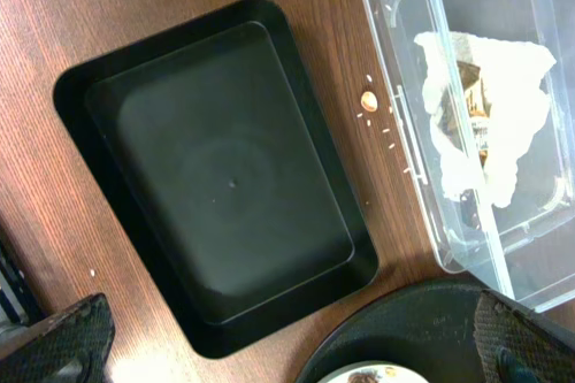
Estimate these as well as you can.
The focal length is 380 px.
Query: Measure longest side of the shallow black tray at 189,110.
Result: Roughly 281 millimeters at its longest.
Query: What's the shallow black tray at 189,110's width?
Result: It's about 199 millimeters across.
